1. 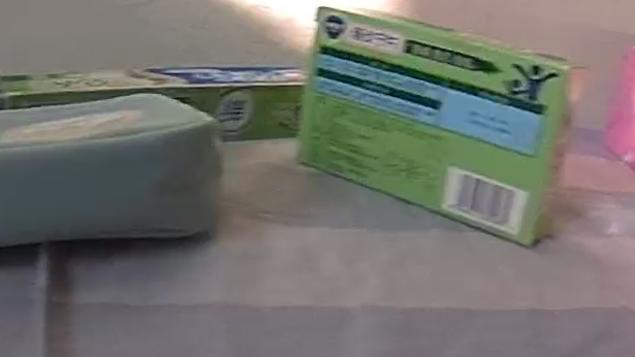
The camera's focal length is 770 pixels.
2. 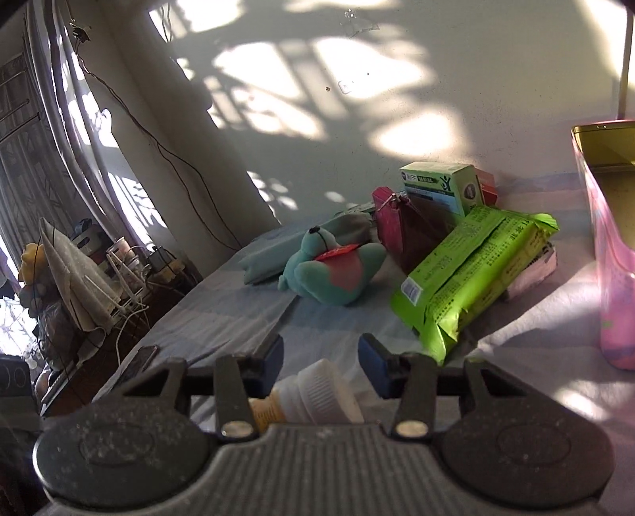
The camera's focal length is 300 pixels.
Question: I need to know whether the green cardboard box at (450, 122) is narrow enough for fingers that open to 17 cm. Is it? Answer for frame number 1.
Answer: Yes

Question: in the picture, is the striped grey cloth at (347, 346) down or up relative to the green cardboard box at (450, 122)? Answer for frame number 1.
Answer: down

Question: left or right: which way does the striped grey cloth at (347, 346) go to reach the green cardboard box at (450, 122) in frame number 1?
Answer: right

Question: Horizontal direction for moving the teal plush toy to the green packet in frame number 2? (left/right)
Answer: right

